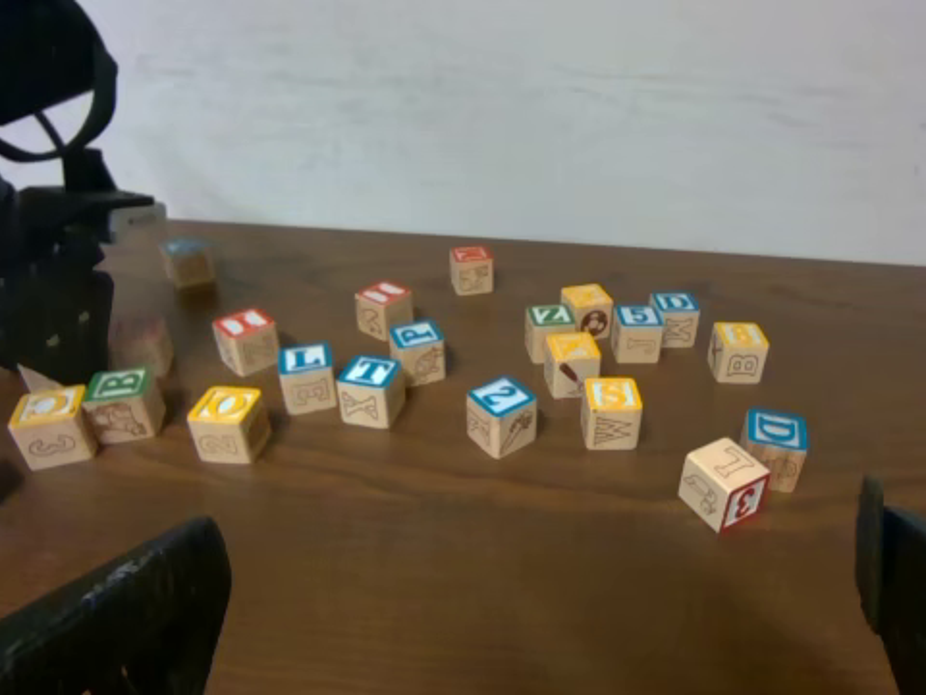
How big is the sideways gap from the hand to the yellow-faced cube located at (739, 346), and which way in m? Just the number. Use signs: + is right.
0.128
I need to center on the wooden cube located at (722, 491). Shift left or right?
right
How deep is the wooden cube located at (722, 491) relative to the fingertips, in the gripper's pointing direction in m? Just the number.
0.173
How far forward must the end effector still travel before its fingertips draw level with the yellow-faced cube located at (739, 346) in m? Just the number.
0.297
